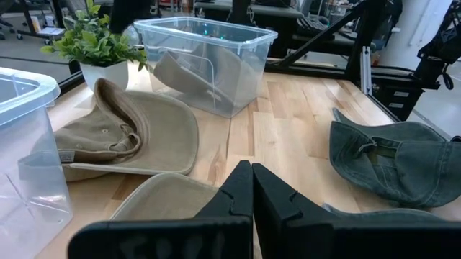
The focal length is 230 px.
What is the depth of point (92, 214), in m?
0.267
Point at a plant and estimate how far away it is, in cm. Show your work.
Location: (88, 45)
Edge pixels: (92, 64), (106, 15)
Size in pixels = sqrt((106 - 92)^2 + (64 - 15)^2) = 51 px
Real size: about 10.6 cm
Depth = focal length * real size / size in pixels = 230 * 10.6 / 51 = 47.8 cm
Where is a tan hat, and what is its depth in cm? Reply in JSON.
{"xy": [135, 137], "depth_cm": 36.4}
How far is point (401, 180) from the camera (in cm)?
35.7
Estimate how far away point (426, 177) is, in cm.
35.4
